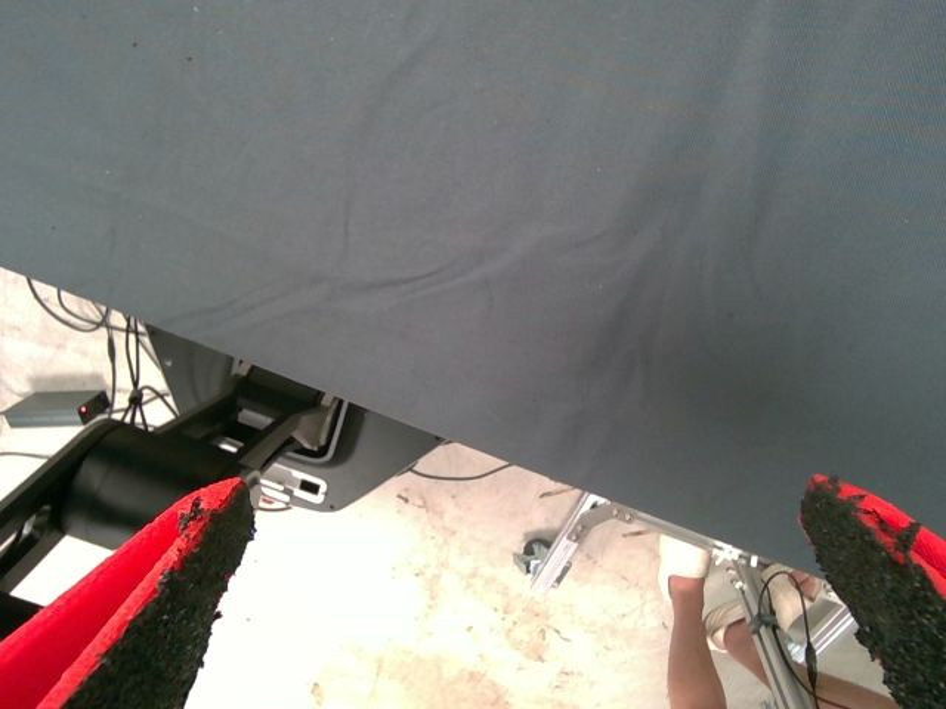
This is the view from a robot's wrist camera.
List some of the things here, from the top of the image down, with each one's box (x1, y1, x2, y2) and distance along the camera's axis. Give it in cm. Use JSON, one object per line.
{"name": "black power adapter", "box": [3, 390, 109, 428], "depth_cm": 142.7}
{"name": "metal stand", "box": [514, 492, 845, 709], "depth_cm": 146.0}
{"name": "white shoe", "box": [658, 535, 711, 600], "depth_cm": 149.2}
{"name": "white shoe", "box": [704, 601, 745, 653], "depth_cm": 138.8}

